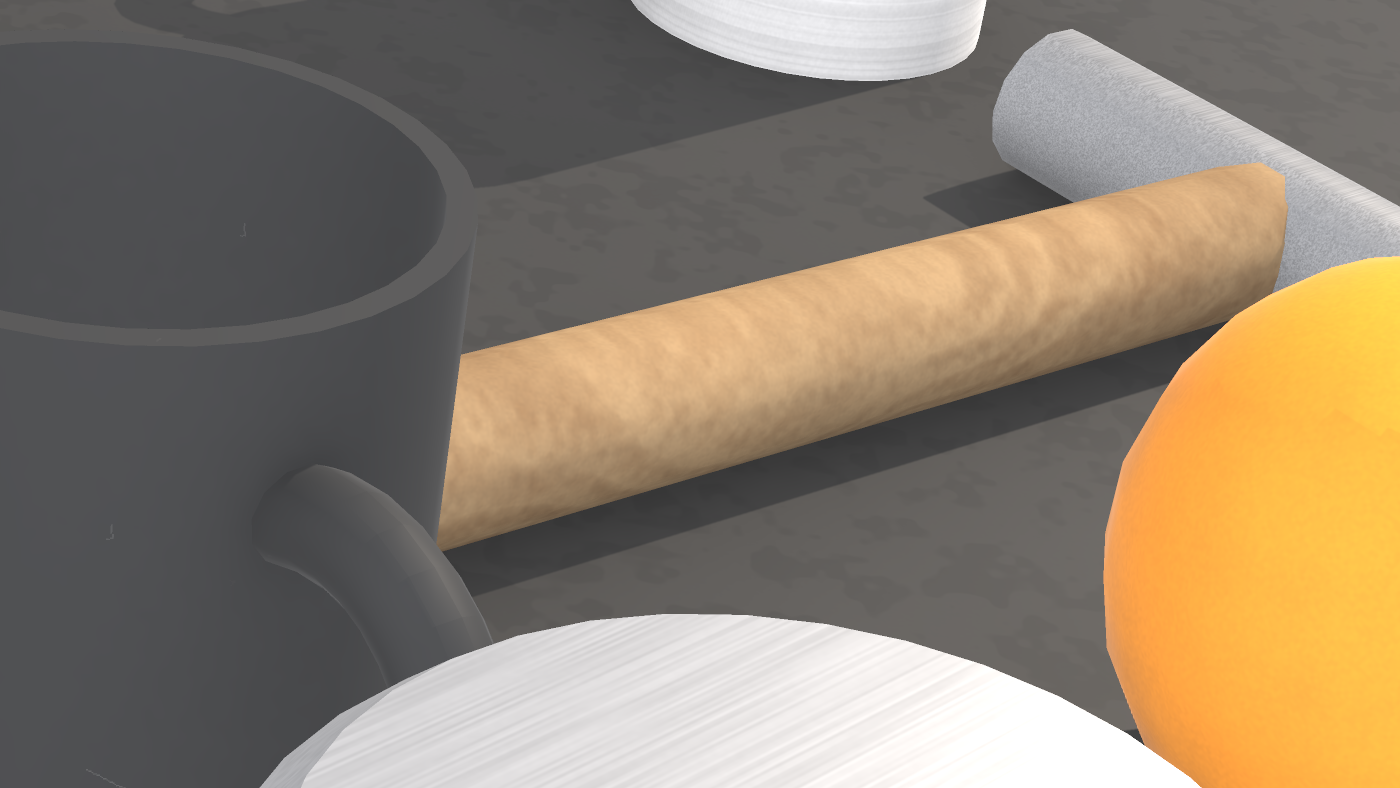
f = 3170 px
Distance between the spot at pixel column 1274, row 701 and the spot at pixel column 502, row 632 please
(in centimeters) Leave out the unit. 10.8
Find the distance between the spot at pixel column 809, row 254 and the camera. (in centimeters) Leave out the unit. 52.7
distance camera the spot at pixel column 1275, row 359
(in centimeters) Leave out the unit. 36.7
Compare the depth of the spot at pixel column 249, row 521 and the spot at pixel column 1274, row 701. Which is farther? spot at pixel column 1274, row 701
